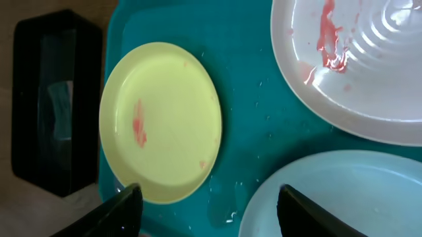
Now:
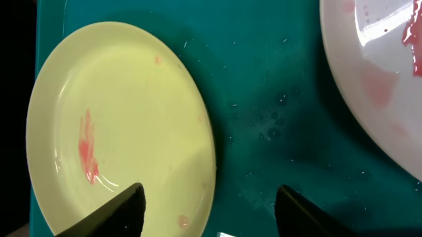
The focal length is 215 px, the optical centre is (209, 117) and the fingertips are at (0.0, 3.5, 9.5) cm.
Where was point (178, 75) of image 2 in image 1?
[198, 73]
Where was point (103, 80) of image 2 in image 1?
[150, 79]
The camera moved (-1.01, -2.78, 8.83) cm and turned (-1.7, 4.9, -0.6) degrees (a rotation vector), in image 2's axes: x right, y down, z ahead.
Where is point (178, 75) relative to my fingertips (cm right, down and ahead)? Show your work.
Same point in image 1: (198, 73)
Lens distortion: small
With the camera's turn undone = (198, 73) rotated by (1.7, -4.9, 0.6) degrees = (180, 66)
Parallax in y = 66 - 75 = -9 px, too small to triangulate
Depth by eye ≈ 14.3 cm
Right of the camera = (x - centre x) × depth / focal length = (178 - 209) × 14.3 / 215 = -2.1 cm
Down from the camera = (y - centre y) × depth / focal length = (75 - 117) × 14.3 / 215 = -2.8 cm
Offset = (right, down, depth) - fingertips = (-2.1, -2.8, 14.3) - (0.0, 3.5, 9.5) = (-2.1, -6.3, 4.8) cm
Between the fingers? no
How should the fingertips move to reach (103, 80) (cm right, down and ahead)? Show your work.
Same point in image 1: (150, 79)
Lens distortion: small
With the camera's turn undone = (150, 79) rotated by (1.7, -4.9, 0.6) degrees = (130, 70)
Parallax in x = 130 - 103 = 27 px
Pixels from centre = 130 - 209 = -79 px
Depth = (focal length × move right - pixels from centre × move ahead) / parallax = (215 × (-1.01) - (-79) × 8.83) / 27 = (-217.15 - (-697.57)) / 27 = 480.42 / 27 = 17.8 cm
Right of the camera = (x - centre x) × depth / focal length = (103 - 209) × 17.8 / 215 = -8.8 cm
Down from the camera = (y - centre y) × depth / focal length = (80 - 117) × 17.8 / 215 = -3.1 cm
Offset = (right, down, depth) - fingertips = (-8.8, -3.1, 17.8) - (0.0, 3.5, 9.5) = (-8.8, -6.6, 8.3) cm
Between the fingers? no
